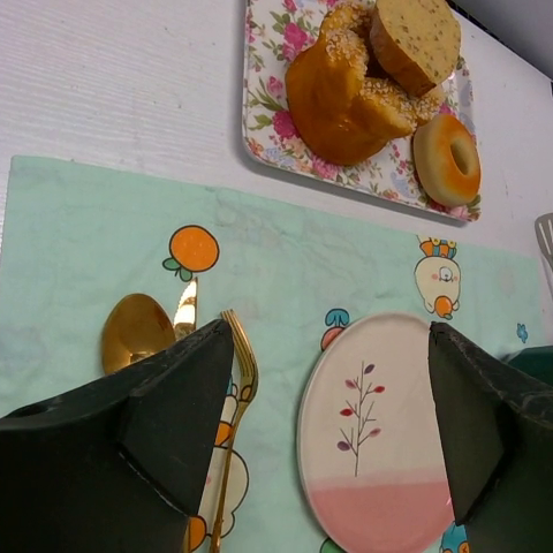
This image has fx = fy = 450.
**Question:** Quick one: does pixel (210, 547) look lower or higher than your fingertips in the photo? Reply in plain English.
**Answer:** Pixel (210, 547) is lower in the photo.

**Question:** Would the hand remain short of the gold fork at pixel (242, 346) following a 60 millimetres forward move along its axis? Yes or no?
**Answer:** yes

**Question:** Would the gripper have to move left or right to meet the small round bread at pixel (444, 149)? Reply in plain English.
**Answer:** Going by the photo, right.

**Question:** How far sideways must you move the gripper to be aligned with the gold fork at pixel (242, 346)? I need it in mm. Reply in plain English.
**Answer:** 67 millimetres to the left, roughly.

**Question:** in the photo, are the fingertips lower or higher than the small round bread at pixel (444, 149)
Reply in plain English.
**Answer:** In the photo, the fingertips appear lower than the small round bread at pixel (444, 149).

